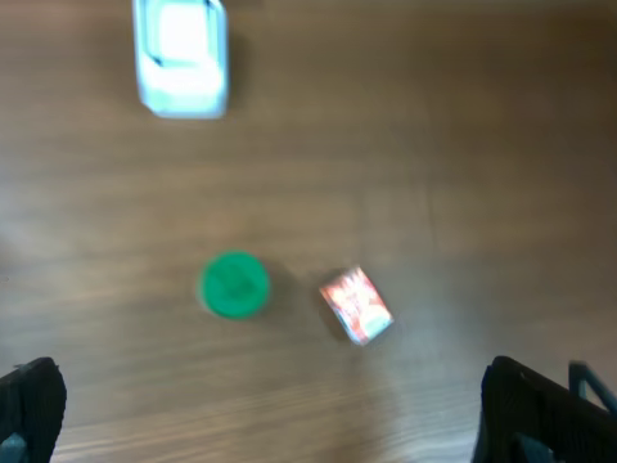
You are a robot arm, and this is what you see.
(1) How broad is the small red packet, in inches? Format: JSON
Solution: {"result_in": 2.2}
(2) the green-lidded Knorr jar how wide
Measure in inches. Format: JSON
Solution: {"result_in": 2.7}
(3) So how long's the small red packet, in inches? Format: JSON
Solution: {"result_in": 3.1}
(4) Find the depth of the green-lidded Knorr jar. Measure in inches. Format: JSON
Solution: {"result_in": 16.2}
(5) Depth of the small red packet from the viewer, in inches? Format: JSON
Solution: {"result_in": 19.2}
